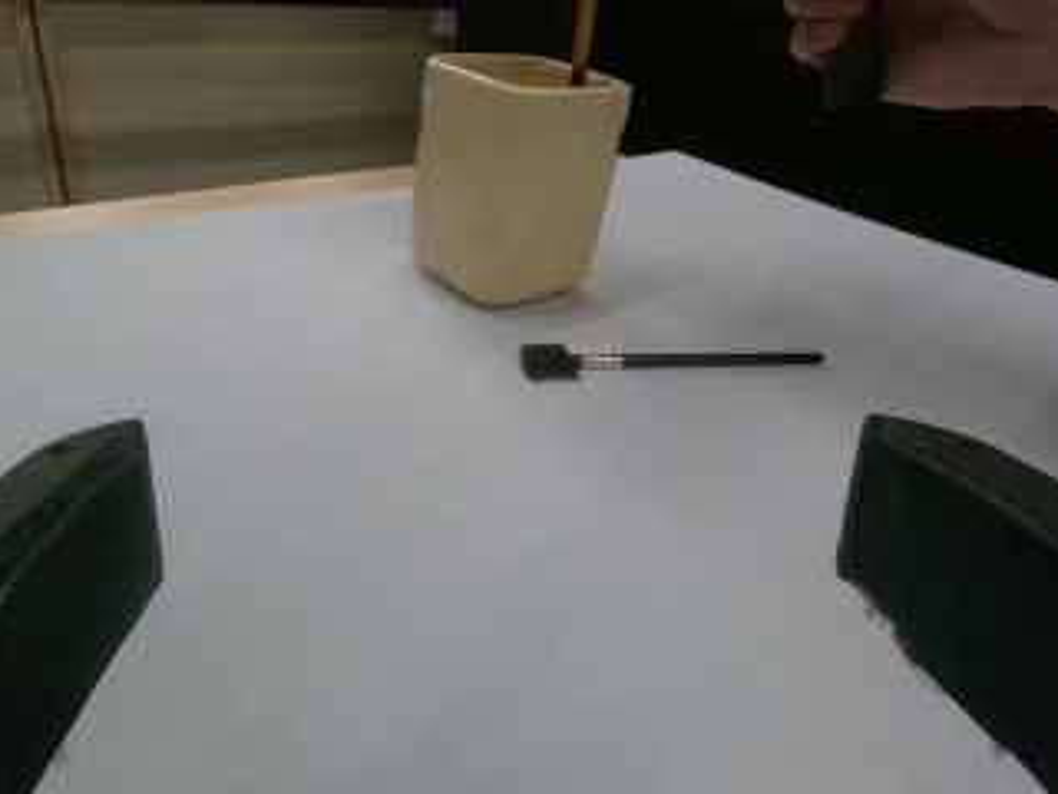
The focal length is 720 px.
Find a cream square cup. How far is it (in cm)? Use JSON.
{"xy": [520, 133], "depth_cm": 32.0}
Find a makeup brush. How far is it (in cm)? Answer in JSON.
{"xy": [550, 365], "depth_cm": 32.8}
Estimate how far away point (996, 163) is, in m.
0.806
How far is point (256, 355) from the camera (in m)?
0.317
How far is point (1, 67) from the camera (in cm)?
124.6
